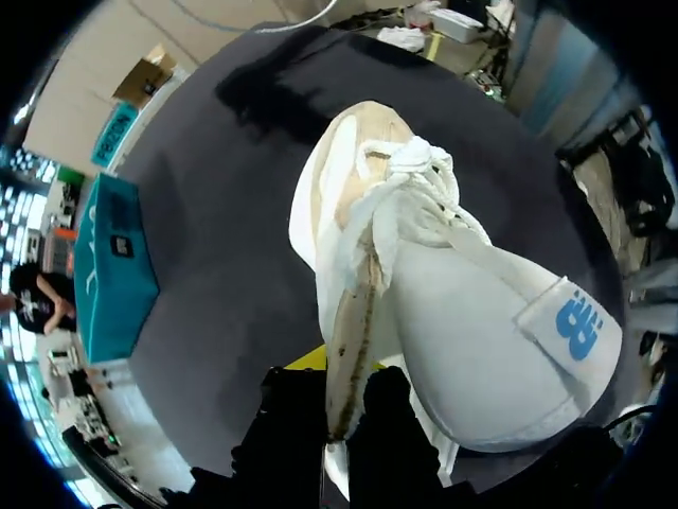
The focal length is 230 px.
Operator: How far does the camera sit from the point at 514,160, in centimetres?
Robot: 20.4 centimetres.
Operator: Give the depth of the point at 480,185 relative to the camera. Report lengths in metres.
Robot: 0.215 metres.
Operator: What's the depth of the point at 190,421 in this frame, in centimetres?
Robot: 28.3 centimetres.
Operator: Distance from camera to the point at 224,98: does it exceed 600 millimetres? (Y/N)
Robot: N.
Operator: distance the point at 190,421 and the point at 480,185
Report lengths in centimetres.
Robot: 62.0 centimetres.
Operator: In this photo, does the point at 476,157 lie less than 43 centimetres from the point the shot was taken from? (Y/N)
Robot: Y.
